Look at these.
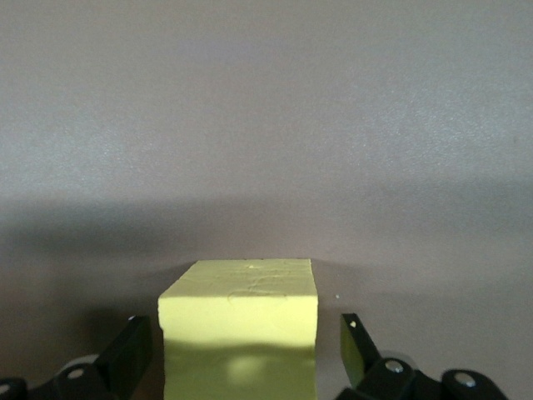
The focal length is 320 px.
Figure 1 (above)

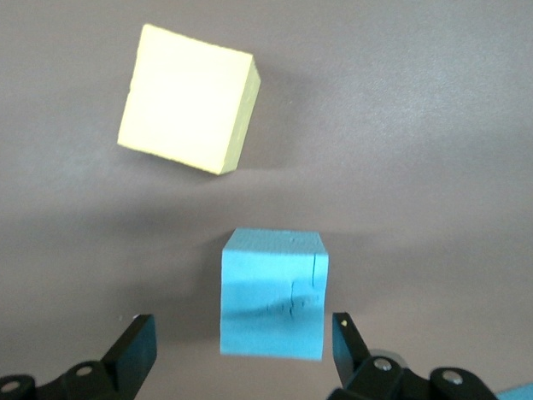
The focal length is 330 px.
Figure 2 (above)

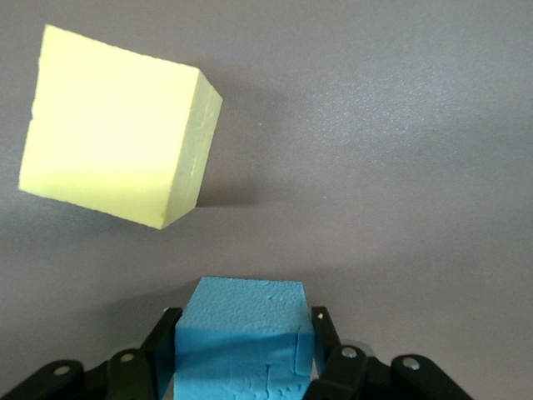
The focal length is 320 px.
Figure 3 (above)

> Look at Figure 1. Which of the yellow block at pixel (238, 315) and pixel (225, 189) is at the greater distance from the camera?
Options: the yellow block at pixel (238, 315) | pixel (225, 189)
pixel (225, 189)
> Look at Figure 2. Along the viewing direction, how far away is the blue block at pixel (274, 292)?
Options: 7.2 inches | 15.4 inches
7.2 inches
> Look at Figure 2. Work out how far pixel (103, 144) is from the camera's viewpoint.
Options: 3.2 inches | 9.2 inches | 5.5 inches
9.2 inches
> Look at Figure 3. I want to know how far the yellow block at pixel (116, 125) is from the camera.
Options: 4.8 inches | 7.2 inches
4.8 inches
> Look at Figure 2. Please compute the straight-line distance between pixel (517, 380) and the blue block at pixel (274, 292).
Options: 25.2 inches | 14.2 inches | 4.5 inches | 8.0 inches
8.0 inches
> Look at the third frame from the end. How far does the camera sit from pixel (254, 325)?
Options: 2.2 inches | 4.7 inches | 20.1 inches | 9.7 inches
4.7 inches
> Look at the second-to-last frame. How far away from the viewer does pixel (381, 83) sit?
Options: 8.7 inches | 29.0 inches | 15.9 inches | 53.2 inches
8.7 inches
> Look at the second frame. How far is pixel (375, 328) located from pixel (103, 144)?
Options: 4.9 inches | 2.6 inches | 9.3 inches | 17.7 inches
9.3 inches
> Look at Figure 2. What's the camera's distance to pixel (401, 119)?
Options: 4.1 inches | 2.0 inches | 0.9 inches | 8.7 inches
8.7 inches
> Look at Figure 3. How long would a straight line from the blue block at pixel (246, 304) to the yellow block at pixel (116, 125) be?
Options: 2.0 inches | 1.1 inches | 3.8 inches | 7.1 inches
3.8 inches
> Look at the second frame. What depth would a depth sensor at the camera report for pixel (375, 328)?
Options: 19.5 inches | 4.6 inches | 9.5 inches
9.5 inches
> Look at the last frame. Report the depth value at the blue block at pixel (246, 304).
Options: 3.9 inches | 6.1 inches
6.1 inches
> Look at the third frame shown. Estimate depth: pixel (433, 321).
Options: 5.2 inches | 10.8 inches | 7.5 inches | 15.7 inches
7.5 inches
